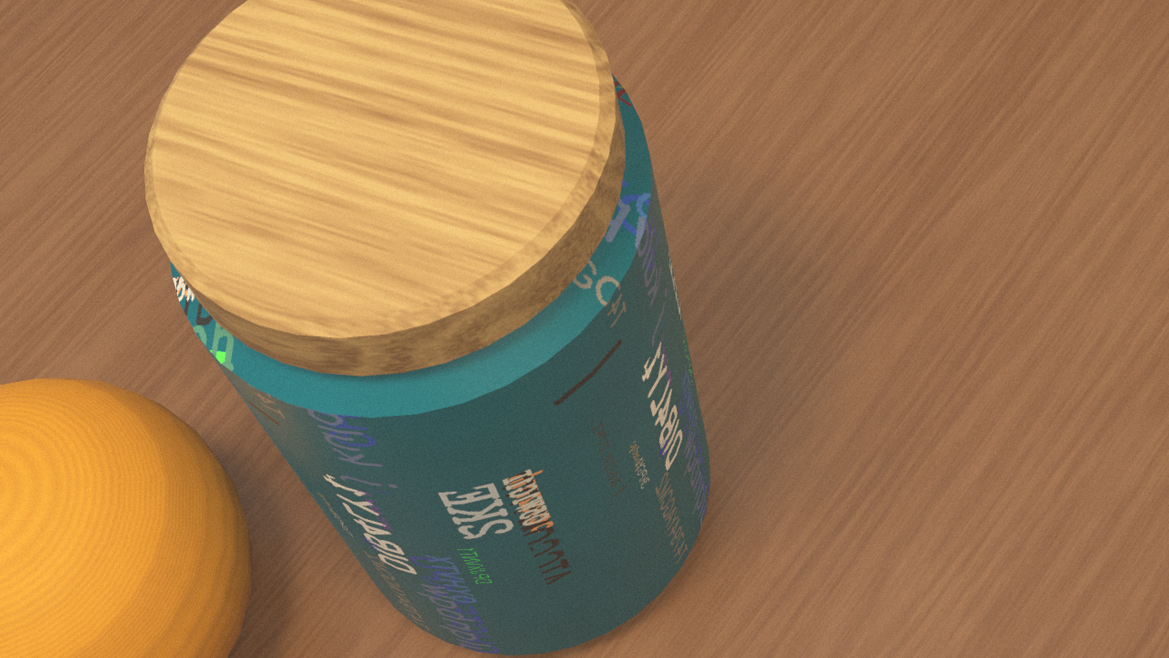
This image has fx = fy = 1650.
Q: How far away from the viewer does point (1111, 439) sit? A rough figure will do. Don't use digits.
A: Thirty-four centimetres
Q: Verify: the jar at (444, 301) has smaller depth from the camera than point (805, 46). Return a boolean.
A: True
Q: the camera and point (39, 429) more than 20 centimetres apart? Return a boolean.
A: True
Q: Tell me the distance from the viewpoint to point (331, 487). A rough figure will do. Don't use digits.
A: Twenty-seven centimetres
